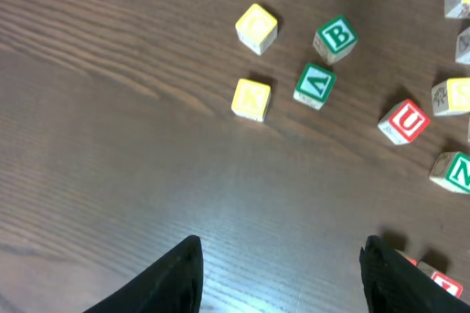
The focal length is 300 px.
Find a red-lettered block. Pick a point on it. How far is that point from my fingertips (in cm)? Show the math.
Where the fingertips would meet: at (277, 253), depth ≈ 9.5 cm
Red-lettered block: at (402, 124), depth ≈ 27.4 cm
Ahead = object depth - fingertip depth = 27.4 - 9.5 = 17.9 cm
Right of the fingertips ≈ 11.4 cm
Down from the fingertips ≈ -5.5 cm
Distance = √(ahead² + right² + down²) = √(17.9² + 11.4² + (-5.5)²) = 21.9 cm
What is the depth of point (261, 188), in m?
0.30
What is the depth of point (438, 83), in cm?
30.7
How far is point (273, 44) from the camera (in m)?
0.31
